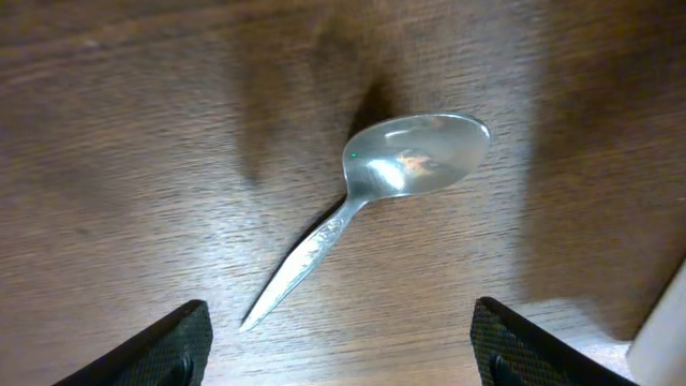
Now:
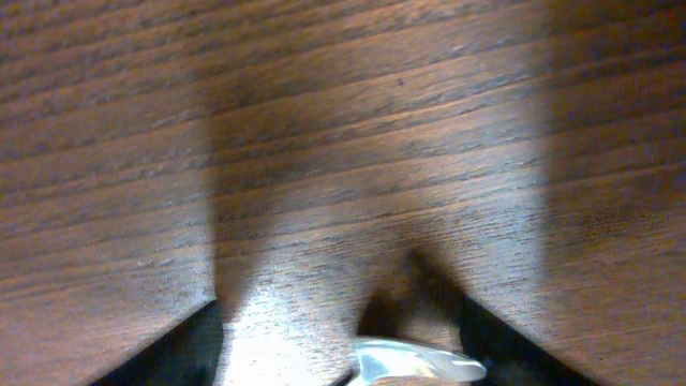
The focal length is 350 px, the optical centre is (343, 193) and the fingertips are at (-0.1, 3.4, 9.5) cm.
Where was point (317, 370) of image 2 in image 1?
[299, 196]
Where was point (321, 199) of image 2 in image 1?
out of view
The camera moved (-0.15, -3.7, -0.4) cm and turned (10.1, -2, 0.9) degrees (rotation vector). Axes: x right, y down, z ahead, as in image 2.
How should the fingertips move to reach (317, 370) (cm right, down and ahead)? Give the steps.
Match in image 1: (299, 196)
Lens distortion: small
Corrected for the turn = (299, 196) rotated by (-10.1, 2, -0.9) degrees = (311, 259)
Disparity in y = 259 - 370 = -111 px
Pixels from centre = 259 - 193 = 66 px
Depth = (focal length · move down - pixels from centre · move ahead) / disparity = (350 · (-3.7) - 66 · (-0.4)) / (-111) = (-1295 - (-26.4)) / (-111) = -1268.6 / (-111) = 11.4 cm
Right of the camera = (x - centre x) · depth / focal length = (317 - 343) · 11.4 / 350 = -0.8 cm
Down from the camera = (y - centre y) · depth / focal length = (370 - 193) · 11.4 / 350 = 5.8 cm
Offset = (right, down, depth) - fingertips = (-0.8, 5.8, 11.4) - (-0.1, 3.4, 9.5) = (-0.7, 2.4, 1.9) cm
Would the fingertips close on that exact spot? no
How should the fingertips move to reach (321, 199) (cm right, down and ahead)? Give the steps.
Match in image 1: out of view, so can't triangulate
Depth by eye ≈ 7.9 cm
Right of the camera = (x - centre x) · depth / focal length = (321 - 343) · 7.9 / 350 = -0.5 cm
Down from the camera = (y - centre y) · depth / focal length = (199 - 193) · 7.9 / 350 = 0.1 cm
Offset = (right, down, depth) - fingertips = (-0.5, 0.1, 7.9) - (-0.1, 3.4, 9.5) = (-0.4, -3.3, -1.6) cm
Would the fingertips close on that exact spot? no
